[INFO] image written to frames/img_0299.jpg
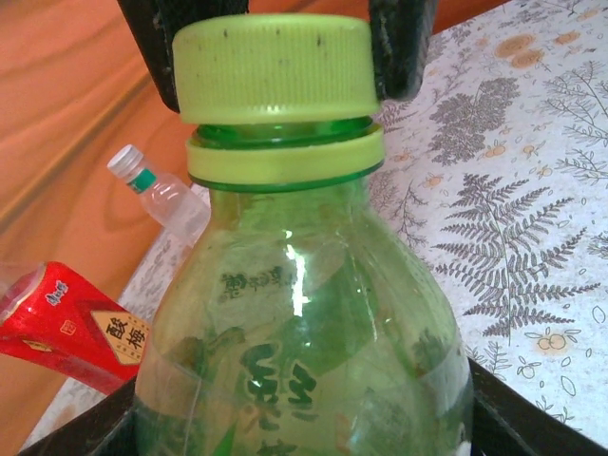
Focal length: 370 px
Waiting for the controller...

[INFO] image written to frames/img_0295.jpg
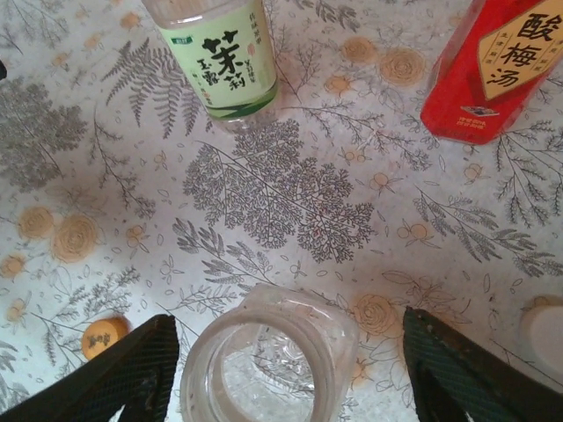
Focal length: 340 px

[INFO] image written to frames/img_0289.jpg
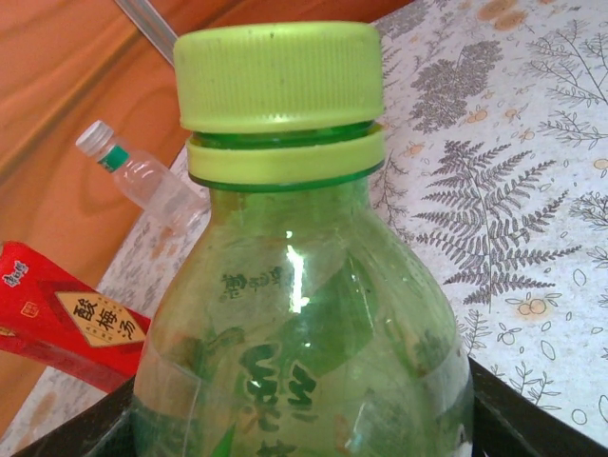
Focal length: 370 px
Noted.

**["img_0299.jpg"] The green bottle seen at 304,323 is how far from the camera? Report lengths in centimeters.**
5

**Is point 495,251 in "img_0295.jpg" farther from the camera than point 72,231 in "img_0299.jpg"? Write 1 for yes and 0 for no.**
0

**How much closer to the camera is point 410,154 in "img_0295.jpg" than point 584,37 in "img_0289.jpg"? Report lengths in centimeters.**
4

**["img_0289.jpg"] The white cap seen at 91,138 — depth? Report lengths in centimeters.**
41

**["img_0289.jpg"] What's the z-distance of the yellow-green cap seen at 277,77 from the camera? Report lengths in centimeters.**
5

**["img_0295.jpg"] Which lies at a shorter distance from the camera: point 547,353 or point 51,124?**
point 547,353

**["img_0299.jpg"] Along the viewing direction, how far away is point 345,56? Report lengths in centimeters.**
5

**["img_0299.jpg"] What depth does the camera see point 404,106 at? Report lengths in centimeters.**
46

